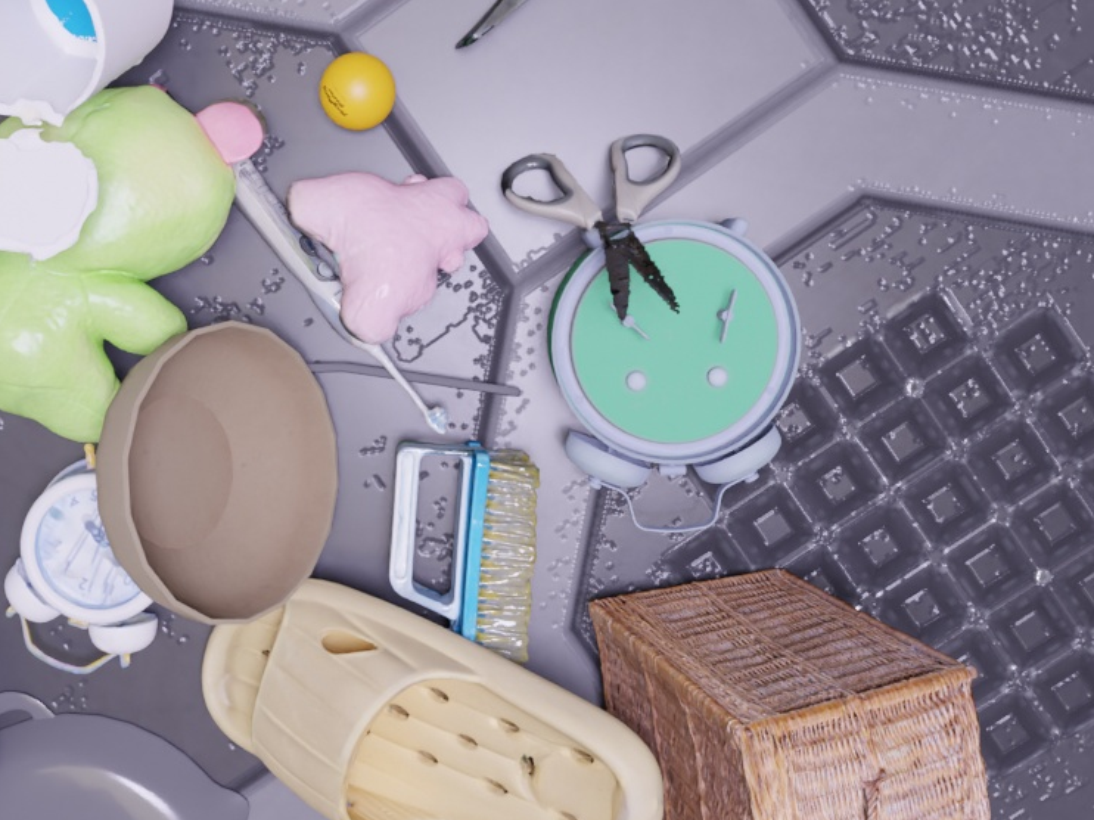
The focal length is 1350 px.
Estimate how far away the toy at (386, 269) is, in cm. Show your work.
Edge pixels: (290, 219), (486, 219)
Real size across the line of sight ≈ 10.3 cm
Apparent size = 486 − 290 = 196 px
Depth = focal length × real size ÷ apparent size = 1350 × 10.3 ÷ 196 = 70.9 cm
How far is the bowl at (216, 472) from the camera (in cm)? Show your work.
Edge pixels: (216, 323), (216, 625)
Real size across the line of sight ≈ 15.5 cm
Apparent size = 625 − 323 = 302 px
Depth = focal length × real size ÷ apparent size = 1350 × 15.5 ÷ 302 = 69.3 cm
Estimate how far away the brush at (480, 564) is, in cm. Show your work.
Edge pixels: (473, 442), (471, 640)
Real size across the line of sight ≈ 10.6 cm
Apparent size = √((473 − 471)² + (640 − 442)²) = 198 px
Depth = focal length × real size ÷ apparent size = 1350 × 10.6 ÷ 198 = 72.3 cm
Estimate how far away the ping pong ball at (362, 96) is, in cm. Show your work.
Edge pixels: (357, 51), (357, 131)
Real size across the line of sight ≈ 4.2 cm
Apparent size = 131 − 51 = 80 px
Depth = focal length × real size ÷ apparent size = 1350 × 4.2 ÷ 80 = 70.9 cm
